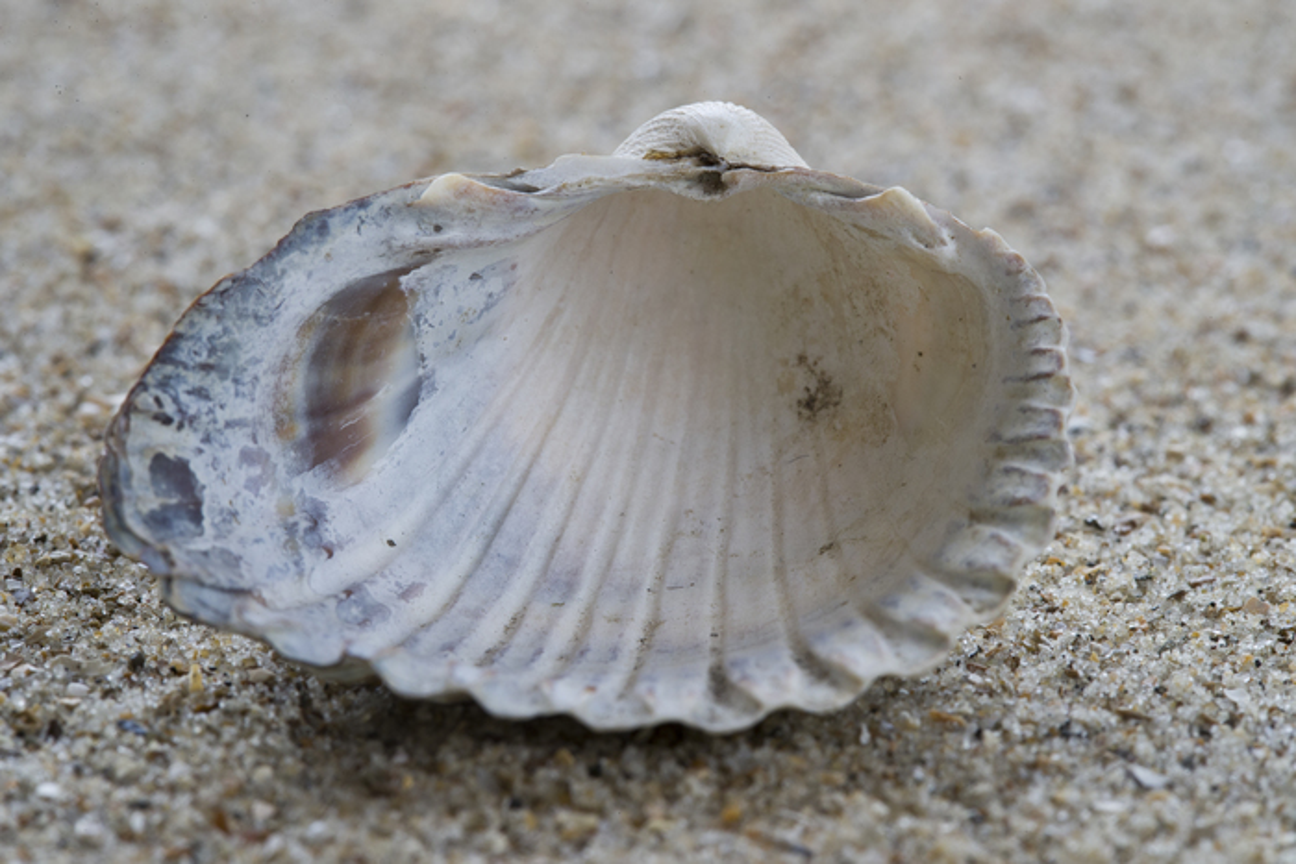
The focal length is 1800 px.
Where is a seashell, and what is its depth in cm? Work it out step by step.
Pixel: (604, 437)
Endpoints: (100, 467), (1071, 400)
Apparent span = √((1071 - 100)² + (467 - 400)²) = 973 px
Real span ≈ 3.7 cm
Distance from the camera = focal length × real span / apparent span = 1800 × 3.7 / 973 = 6.8 cm
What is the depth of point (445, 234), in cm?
6.8
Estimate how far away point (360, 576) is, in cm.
6.7
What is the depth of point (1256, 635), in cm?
7.2
